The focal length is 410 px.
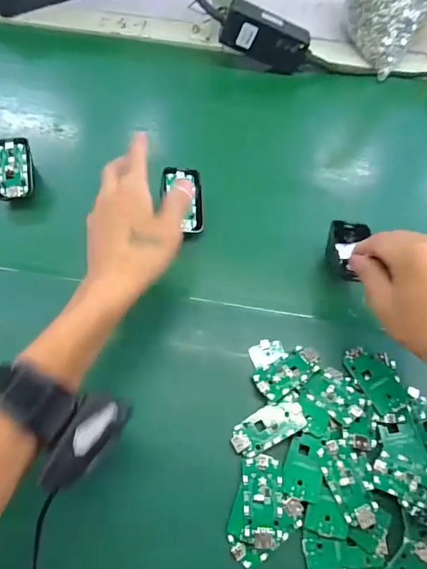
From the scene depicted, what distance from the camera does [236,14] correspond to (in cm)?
52.4

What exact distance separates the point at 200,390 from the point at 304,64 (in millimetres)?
478

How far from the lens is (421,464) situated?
0.335 metres

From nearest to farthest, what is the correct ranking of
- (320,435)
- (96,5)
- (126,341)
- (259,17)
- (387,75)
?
(320,435), (126,341), (259,17), (387,75), (96,5)

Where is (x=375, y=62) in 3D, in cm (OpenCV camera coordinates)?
(23.0, -31.5, 57.9)

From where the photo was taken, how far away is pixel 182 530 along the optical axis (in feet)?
1.260

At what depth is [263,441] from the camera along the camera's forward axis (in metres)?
0.344

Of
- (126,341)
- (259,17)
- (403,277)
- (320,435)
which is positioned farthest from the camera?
(259,17)

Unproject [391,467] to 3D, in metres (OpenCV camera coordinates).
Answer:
(0.147, 0.151, 0.337)

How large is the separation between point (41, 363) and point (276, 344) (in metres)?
0.210

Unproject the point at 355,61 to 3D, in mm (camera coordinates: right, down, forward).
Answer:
(209, -328, 601)

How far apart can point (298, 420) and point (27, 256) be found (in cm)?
43.8

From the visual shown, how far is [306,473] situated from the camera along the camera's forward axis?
1.088 ft

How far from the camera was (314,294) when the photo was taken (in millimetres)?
779

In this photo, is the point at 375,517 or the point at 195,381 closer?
the point at 375,517

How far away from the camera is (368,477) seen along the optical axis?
0.337 m

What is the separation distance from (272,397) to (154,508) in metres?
0.159

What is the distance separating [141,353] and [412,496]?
0.269 metres

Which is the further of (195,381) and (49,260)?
(49,260)

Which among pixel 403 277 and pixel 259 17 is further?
pixel 259 17

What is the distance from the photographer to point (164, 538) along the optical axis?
379 millimetres

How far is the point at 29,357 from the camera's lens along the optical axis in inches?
10.81

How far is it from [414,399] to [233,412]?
17.5 cm
